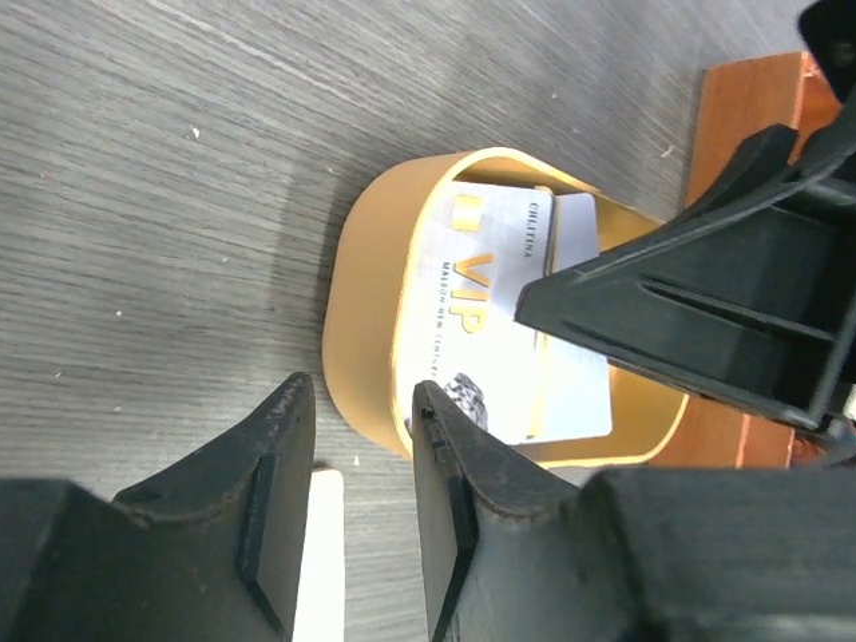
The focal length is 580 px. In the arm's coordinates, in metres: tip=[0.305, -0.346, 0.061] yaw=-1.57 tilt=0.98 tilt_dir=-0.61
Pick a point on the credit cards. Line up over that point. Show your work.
Credit cards: at (487, 321)
Spot straight below the gripper: (275, 369)
Offset right in the picture ≈ 0.060 m
Offset up in the picture ≈ 0.014 m
Picture right, in the arm's axes = (cos(yaw), sin(yaw)) = (cos(-1.57), sin(-1.57)) = (0.001, -1.000)
Picture up, in the arm's axes = (-sin(yaw), cos(yaw)) = (1.000, 0.001)
Move = offset right × picture right + offset up × picture up = 0.060 × (0.001, -1.000) + 0.014 × (1.000, 0.001) = (0.014, -0.060) m
Goal = tip + move = (0.305, -0.346) + (0.014, -0.060) = (0.319, -0.406) m
Length of the move = √(0.014² + (-0.060)²) = 0.062 m
Lined up before the move (within 0.02 m)? 0.062 ≥ 0.02, so no
